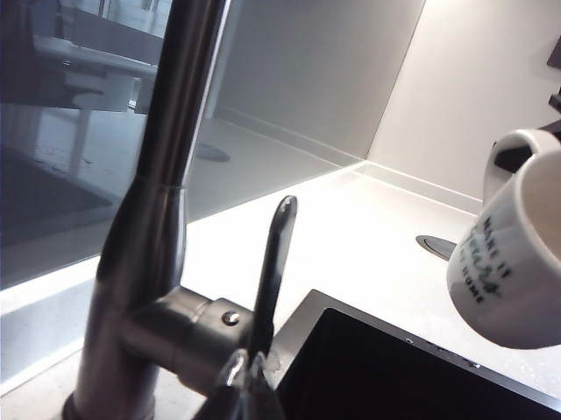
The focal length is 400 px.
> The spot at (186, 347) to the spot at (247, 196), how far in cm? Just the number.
36.5
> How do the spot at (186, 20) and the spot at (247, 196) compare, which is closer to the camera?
spot at (186, 20)
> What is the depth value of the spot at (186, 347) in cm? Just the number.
18.1
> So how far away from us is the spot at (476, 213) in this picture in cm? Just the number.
124.9
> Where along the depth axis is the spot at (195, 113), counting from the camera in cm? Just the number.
17.7
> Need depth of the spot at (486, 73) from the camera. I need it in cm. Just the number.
116.6
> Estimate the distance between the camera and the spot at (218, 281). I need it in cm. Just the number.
41.2
